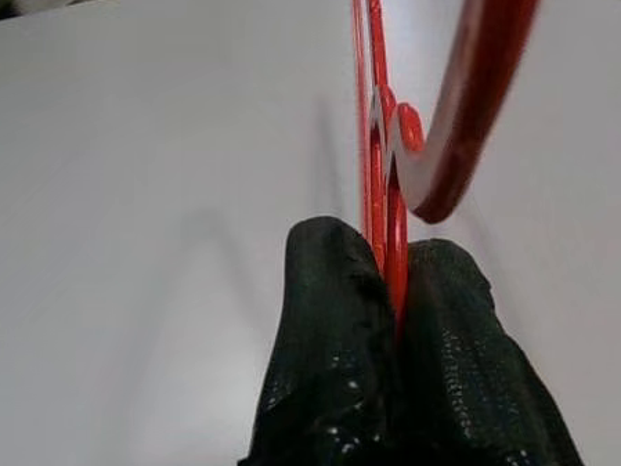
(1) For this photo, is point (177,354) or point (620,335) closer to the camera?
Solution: Looks like point (620,335).
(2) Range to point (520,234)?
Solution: The camera is 7.3 in from point (520,234).
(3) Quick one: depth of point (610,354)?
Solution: Somewhere near 5.7 in.
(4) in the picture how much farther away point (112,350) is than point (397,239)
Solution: 4.0 in.
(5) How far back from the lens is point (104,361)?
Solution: Estimated at 7.2 in.
